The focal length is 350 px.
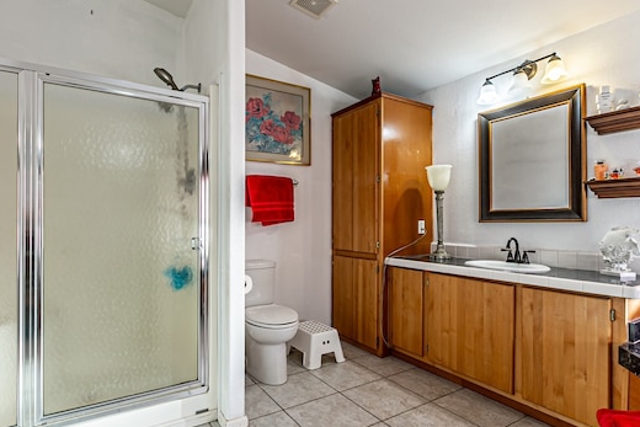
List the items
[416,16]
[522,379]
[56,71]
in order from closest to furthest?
[56,71], [522,379], [416,16]

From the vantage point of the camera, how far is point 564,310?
1793 mm

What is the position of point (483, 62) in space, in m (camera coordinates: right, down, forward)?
(1.24, -1.15, 2.69)

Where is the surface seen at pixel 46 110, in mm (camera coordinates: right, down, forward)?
(-1294, -486, 1659)

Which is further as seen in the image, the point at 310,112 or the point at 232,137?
the point at 310,112

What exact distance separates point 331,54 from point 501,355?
2512mm

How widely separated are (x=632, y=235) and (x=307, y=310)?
2.41 meters

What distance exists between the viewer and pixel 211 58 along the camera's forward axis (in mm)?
2167

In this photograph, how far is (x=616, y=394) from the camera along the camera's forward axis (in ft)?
5.23

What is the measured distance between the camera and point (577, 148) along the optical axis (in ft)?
7.17

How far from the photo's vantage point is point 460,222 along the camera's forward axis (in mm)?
2912

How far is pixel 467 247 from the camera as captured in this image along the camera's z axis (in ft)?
9.21

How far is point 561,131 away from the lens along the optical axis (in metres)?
2.27

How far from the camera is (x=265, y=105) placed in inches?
123

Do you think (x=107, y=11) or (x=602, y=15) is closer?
(x=602, y=15)

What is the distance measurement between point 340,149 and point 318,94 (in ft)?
1.94

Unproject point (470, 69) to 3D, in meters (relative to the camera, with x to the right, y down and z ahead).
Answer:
(1.19, -1.14, 2.80)

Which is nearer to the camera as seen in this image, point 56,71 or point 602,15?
point 56,71

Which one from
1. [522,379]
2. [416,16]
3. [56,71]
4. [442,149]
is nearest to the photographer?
[56,71]

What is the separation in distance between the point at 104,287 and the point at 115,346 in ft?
1.04

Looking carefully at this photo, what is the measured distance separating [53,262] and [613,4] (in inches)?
127

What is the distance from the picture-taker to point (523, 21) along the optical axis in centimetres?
221

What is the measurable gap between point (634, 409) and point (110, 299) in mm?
2468
